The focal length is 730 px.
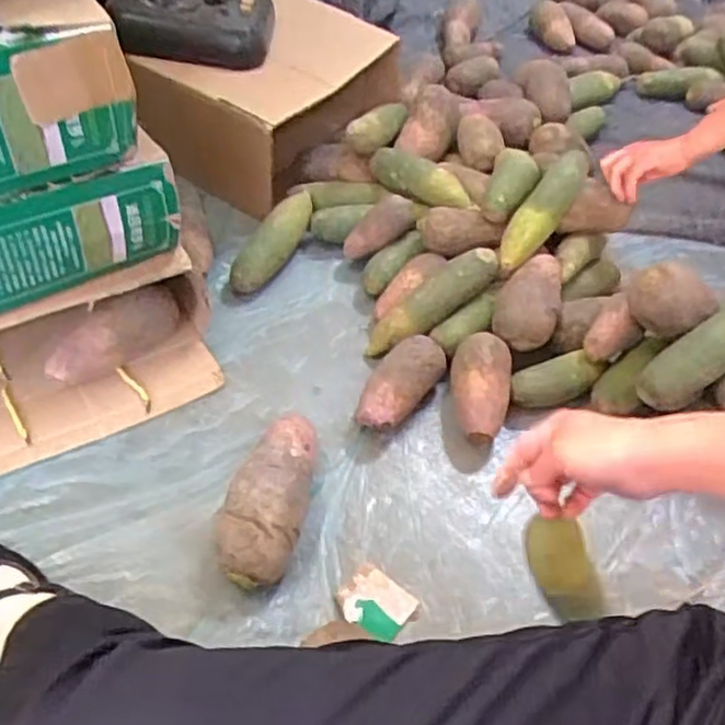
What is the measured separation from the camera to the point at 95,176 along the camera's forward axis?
735mm

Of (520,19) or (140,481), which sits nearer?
(140,481)

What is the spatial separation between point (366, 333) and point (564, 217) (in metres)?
0.314

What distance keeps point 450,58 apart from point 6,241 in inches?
40.51

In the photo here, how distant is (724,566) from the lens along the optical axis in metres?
0.796

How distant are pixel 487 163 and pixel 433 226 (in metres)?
0.187

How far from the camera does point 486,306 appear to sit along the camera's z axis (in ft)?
3.166

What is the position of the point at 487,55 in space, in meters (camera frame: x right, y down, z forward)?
(0.253, -0.620, 1.475)

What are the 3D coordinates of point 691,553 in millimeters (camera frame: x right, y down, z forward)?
(363, 211, 806)

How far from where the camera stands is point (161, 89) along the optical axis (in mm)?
1090

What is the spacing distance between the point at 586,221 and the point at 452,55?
628 mm

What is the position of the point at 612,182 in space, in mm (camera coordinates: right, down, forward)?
(346, -249, 1011)

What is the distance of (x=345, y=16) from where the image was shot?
123.0 centimetres

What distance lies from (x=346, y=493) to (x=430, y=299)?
0.275 meters

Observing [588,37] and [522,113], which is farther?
[588,37]

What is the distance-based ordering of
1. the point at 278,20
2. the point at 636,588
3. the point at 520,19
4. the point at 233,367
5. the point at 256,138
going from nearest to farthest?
the point at 636,588 → the point at 233,367 → the point at 256,138 → the point at 278,20 → the point at 520,19

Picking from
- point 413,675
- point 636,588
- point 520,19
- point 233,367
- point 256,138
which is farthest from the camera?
point 520,19

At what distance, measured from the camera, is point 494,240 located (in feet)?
3.452

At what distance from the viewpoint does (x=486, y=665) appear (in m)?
0.345

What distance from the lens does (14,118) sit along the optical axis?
0.642m

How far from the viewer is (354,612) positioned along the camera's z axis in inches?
28.81

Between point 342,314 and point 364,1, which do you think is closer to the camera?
point 342,314

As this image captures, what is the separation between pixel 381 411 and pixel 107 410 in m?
0.330
